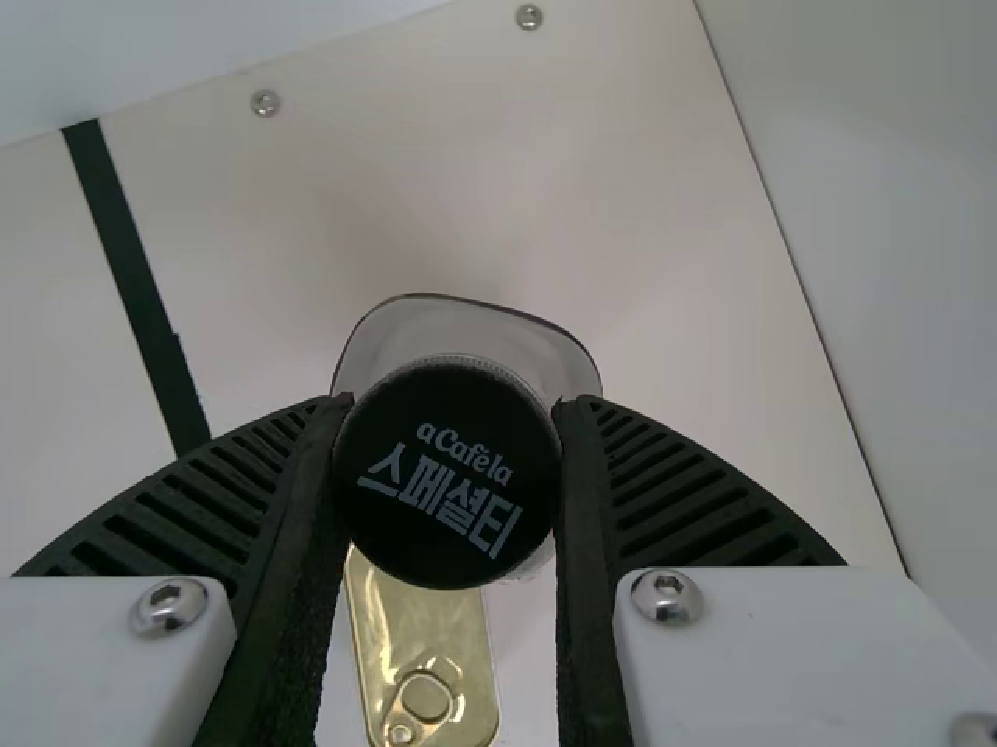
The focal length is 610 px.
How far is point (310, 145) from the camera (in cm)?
30.2
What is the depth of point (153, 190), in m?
0.298
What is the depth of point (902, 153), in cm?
22.5
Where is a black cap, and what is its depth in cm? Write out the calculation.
Location: (447, 452)
Endpoints: (446, 357), (446, 587)
Span in pixels = 587 - 357 = 230 px
True span ~ 3.8 cm
Distance = focal length * true span / span in pixels = 610 * 3.8 / 230 = 10.1 cm
